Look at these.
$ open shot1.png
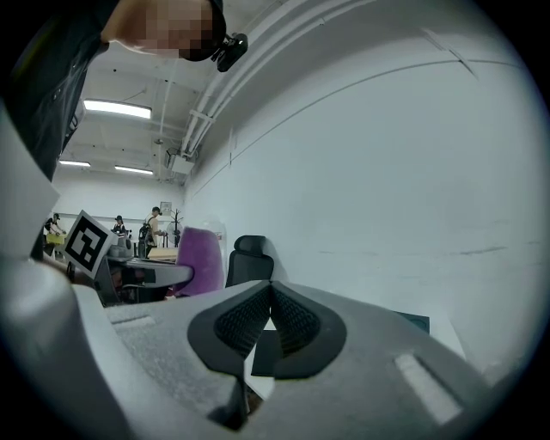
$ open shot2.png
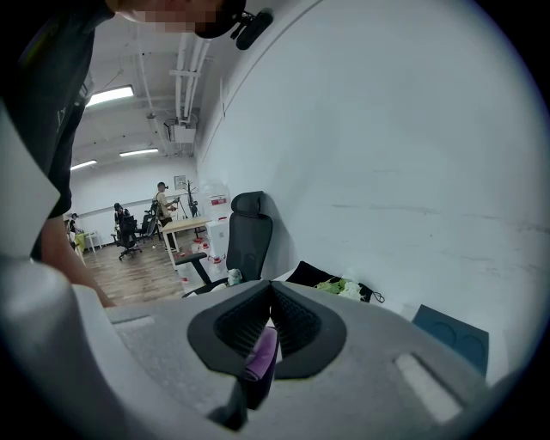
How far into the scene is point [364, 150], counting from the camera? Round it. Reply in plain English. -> In camera coordinates, point [364, 150] has a depth of 34 cm.
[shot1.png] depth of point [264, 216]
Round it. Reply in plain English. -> The depth of point [264, 216] is 115 cm.
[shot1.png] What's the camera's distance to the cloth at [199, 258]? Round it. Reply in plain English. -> The camera sees the cloth at [199, 258] at a depth of 19 cm.
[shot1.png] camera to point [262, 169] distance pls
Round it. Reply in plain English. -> Point [262, 169] sits 120 cm from the camera.
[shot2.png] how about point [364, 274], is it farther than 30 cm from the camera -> Yes
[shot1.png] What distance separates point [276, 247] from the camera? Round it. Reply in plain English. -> Seen from the camera, point [276, 247] lies at a depth of 104 cm.
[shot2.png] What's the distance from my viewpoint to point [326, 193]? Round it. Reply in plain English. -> Relative to the camera, point [326, 193] sits at a depth of 49 cm.
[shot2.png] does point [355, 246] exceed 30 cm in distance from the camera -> Yes
